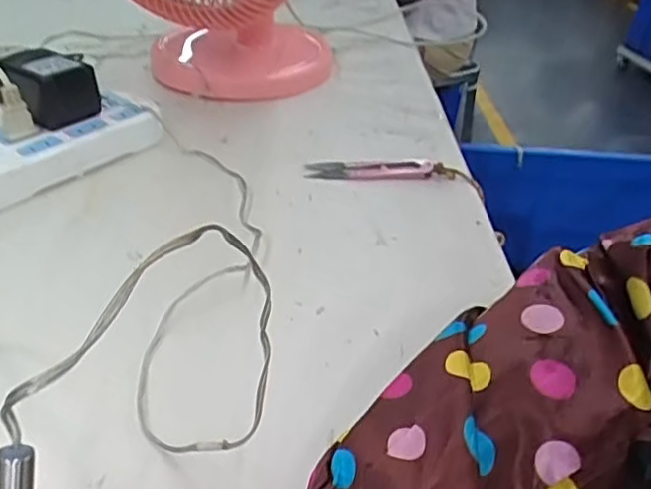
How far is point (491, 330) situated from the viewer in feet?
0.959

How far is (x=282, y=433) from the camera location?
31.3 cm

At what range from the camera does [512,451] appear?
25.3cm

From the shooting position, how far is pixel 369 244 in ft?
1.487

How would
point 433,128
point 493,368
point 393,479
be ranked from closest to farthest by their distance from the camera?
point 393,479, point 493,368, point 433,128

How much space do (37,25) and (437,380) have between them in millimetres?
914

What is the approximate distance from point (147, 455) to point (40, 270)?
6.84 inches

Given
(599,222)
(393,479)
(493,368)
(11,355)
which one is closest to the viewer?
(393,479)

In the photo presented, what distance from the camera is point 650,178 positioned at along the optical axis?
4.033ft

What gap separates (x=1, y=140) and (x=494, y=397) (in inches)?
16.01

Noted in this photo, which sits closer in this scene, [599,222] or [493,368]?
[493,368]

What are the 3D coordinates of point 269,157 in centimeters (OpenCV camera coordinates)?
(-4.7, -7.3, 53.8)

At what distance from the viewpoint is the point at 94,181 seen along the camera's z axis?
0.502 m

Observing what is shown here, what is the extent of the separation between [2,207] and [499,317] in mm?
353

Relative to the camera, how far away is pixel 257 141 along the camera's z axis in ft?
1.827

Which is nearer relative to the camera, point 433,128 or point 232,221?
point 232,221

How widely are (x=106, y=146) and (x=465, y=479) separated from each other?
1.316 feet

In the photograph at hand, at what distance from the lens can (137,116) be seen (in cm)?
53.8

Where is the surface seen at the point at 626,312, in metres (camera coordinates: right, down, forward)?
(0.123, 0.028, 0.270)

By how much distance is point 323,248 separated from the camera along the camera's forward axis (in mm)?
448

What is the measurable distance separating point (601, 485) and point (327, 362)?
151mm

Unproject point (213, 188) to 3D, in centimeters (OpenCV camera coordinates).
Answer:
(-8.9, -4.5, 51.5)

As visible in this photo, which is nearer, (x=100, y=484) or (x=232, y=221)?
(x=100, y=484)
